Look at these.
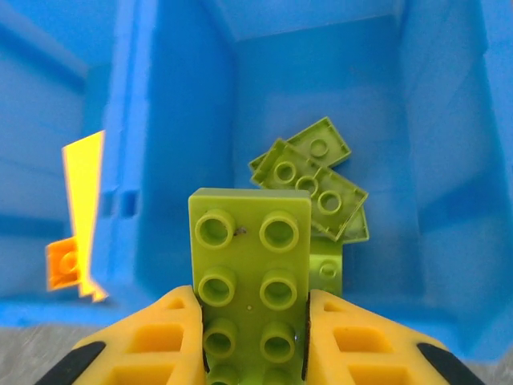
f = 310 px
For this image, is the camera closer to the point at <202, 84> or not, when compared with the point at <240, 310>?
no
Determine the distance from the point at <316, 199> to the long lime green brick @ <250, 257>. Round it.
11 centimeters
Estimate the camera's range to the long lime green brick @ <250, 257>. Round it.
8 centimeters
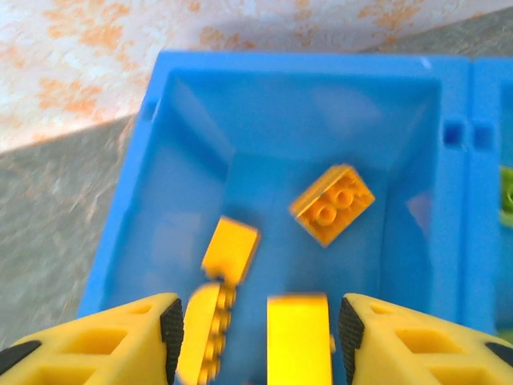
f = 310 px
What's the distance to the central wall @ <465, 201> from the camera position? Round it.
12 centimeters
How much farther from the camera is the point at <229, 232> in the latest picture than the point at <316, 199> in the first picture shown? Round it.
5 centimeters
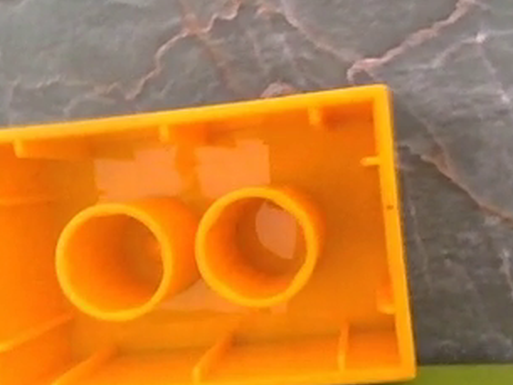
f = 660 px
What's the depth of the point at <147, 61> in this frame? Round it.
10 centimeters
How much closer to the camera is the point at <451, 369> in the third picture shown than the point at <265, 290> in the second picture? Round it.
15 centimeters
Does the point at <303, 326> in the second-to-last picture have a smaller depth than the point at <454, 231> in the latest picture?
no
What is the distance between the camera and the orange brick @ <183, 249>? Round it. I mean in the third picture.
8 centimeters
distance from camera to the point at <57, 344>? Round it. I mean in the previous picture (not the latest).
6 centimeters
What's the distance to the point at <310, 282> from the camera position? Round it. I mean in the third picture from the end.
18 centimeters
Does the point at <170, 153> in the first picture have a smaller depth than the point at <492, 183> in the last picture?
no
